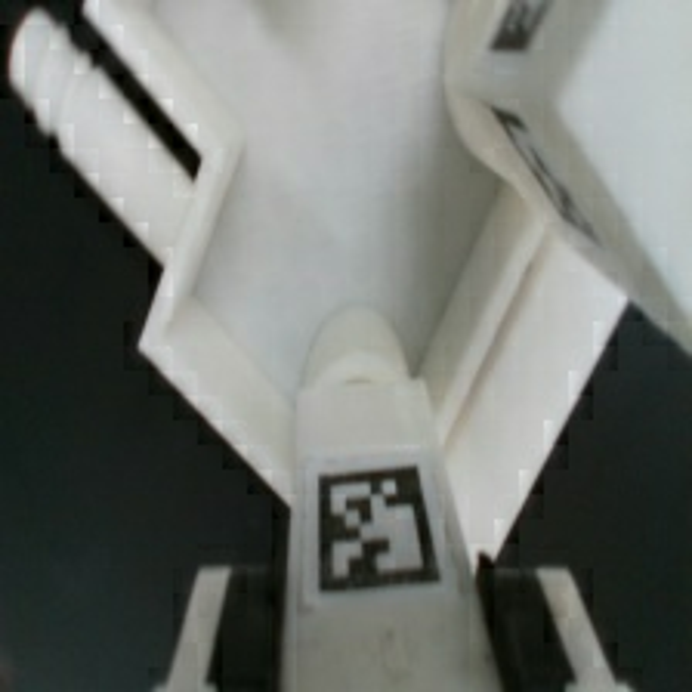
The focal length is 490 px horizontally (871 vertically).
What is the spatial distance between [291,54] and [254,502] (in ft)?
0.261

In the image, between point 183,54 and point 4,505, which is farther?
point 4,505

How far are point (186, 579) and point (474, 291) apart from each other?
10.7cm

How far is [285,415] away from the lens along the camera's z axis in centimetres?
14.7

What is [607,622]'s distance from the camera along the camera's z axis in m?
0.169

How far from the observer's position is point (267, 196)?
0.143 m

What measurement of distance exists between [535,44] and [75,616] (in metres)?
0.172

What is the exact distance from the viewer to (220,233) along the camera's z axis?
14.4 centimetres

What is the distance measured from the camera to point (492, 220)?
0.458 feet

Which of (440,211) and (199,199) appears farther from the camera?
(440,211)

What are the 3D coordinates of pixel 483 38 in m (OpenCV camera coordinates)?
(0.027, -0.034, 0.098)

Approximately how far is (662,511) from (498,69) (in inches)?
4.94

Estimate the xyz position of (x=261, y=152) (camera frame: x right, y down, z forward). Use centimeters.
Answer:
(-2.6, -3.0, 14.1)

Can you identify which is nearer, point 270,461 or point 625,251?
point 625,251

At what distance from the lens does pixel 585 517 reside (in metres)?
0.162

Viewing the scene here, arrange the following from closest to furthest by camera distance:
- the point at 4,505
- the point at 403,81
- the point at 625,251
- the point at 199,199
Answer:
the point at 625,251 → the point at 199,199 → the point at 403,81 → the point at 4,505

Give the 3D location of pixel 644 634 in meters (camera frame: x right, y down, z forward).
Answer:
(0.102, 0.058, 0.170)

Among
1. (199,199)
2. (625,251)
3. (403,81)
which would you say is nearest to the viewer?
(625,251)

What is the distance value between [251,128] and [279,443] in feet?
0.168

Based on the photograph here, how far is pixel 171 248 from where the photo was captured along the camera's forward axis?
129 mm

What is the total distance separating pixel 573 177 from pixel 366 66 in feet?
0.267

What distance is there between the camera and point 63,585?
0.164 metres

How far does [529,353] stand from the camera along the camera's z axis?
0.122 metres
